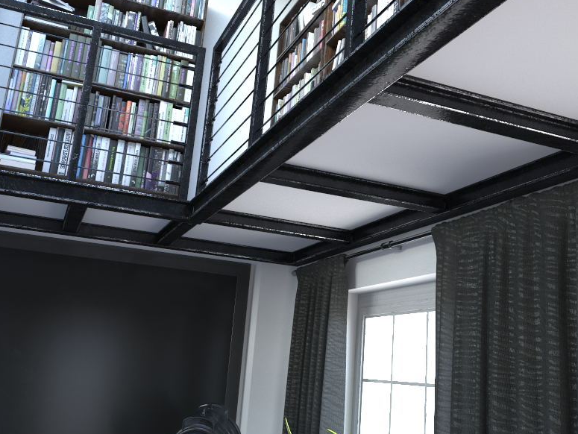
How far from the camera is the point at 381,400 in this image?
3405 mm

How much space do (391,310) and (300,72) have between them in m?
1.63

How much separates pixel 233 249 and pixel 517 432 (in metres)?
2.47

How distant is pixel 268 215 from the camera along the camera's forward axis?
3357 mm

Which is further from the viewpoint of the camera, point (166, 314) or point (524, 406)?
point (166, 314)

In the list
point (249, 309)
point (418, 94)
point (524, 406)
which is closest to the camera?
point (418, 94)

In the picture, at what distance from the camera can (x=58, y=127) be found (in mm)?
3768

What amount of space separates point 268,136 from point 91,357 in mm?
2331

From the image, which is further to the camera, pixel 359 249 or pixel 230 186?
pixel 359 249

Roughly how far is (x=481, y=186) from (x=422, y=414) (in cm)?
114

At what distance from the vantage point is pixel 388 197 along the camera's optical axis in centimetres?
265

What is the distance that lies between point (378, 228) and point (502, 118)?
60.7 inches

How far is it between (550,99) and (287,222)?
1.86 meters

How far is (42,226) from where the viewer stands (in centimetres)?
384

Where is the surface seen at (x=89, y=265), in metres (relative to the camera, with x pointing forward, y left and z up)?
(4.06, 1.20, -0.29)

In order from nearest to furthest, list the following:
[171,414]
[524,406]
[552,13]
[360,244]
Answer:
[552,13]
[524,406]
[360,244]
[171,414]

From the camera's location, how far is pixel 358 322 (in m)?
3.74

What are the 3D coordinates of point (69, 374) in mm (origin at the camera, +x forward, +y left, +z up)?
(3910, 1261, -907)

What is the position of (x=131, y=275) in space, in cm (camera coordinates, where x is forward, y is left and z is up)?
(413, 97, -36)

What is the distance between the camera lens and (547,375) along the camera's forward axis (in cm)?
195

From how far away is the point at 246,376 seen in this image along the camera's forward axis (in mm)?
4256

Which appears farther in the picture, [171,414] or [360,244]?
[171,414]

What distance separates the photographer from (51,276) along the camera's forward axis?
13.0 ft
